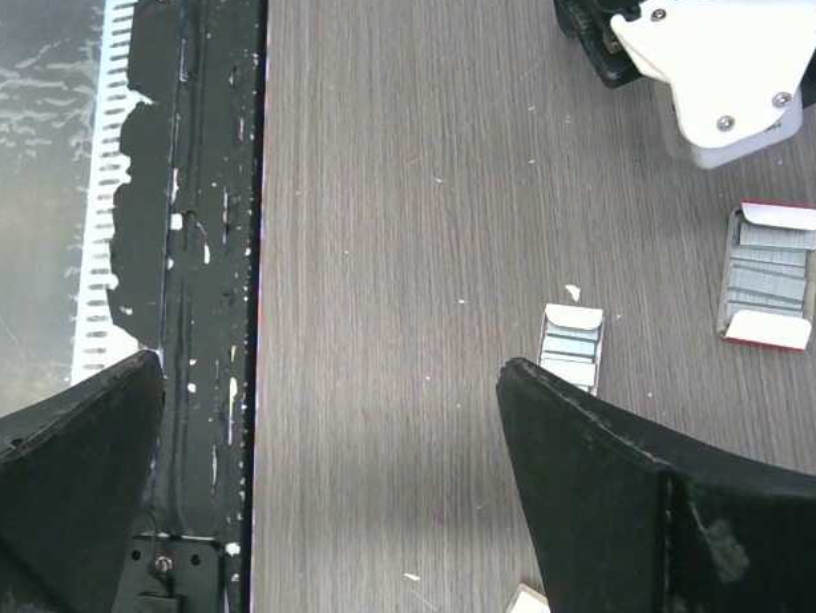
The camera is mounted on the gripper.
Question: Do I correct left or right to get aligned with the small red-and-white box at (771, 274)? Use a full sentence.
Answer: From the hand's current position, the small red-and-white box at (771, 274) is to the right.

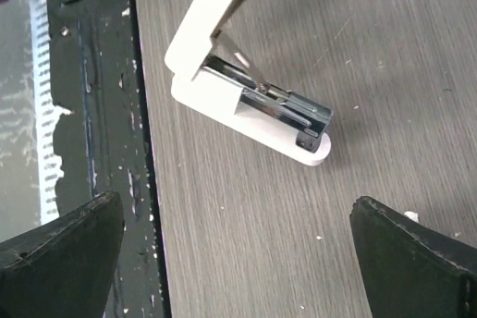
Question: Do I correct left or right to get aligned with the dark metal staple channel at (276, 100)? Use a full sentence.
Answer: From the hand's current position, the dark metal staple channel at (276, 100) is to the right.

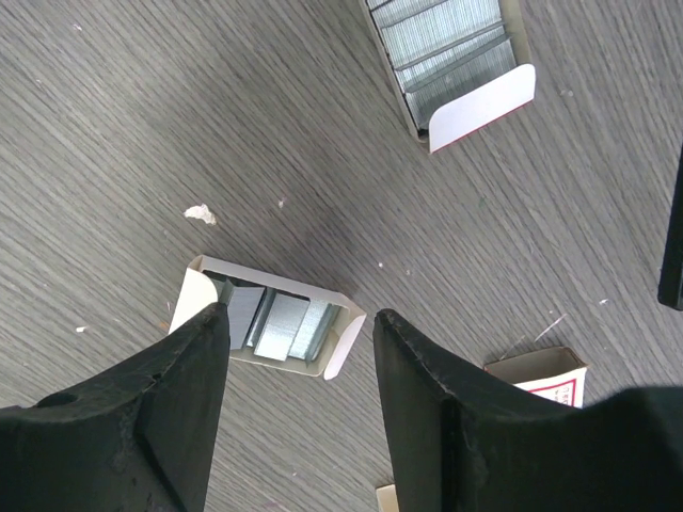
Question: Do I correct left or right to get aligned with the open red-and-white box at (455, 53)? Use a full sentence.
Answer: From the hand's current position, the open red-and-white box at (455, 53) is to the right.

